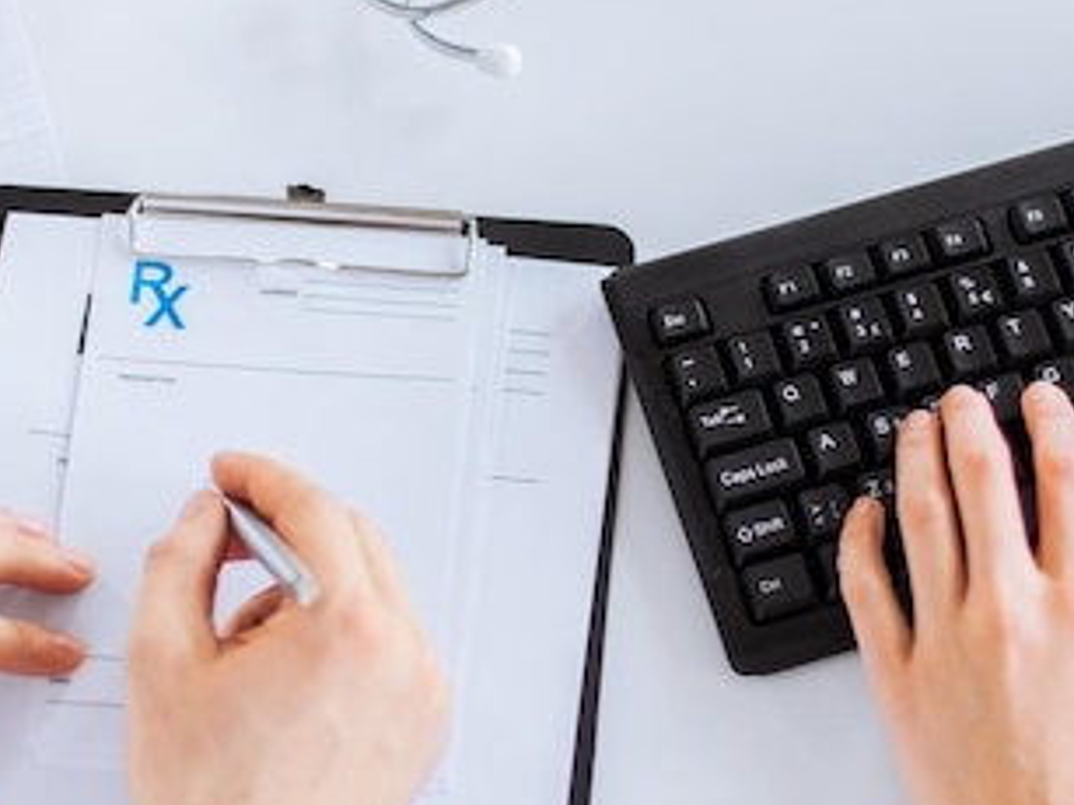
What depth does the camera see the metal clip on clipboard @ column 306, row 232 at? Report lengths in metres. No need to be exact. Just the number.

1.06

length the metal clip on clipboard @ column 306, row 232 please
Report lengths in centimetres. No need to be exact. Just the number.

12

